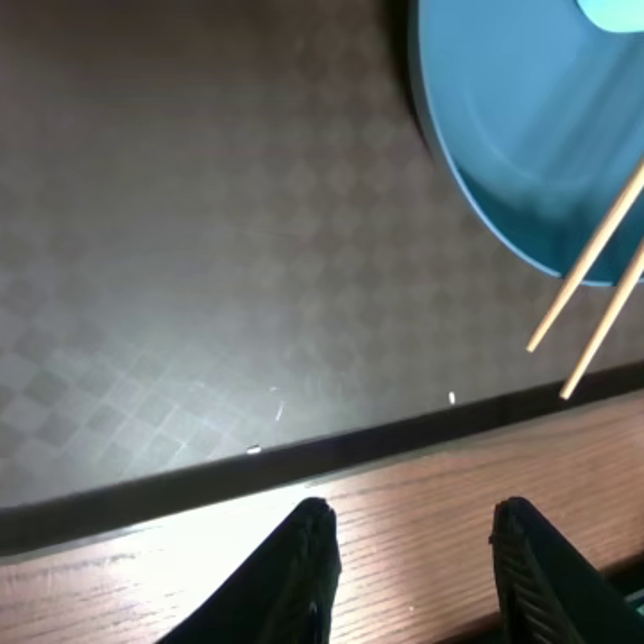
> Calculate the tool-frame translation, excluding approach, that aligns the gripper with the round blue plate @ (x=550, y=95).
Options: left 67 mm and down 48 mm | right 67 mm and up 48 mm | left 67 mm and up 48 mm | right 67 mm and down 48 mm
right 67 mm and up 48 mm
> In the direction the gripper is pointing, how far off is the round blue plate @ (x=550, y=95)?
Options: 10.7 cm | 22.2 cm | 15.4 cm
22.2 cm
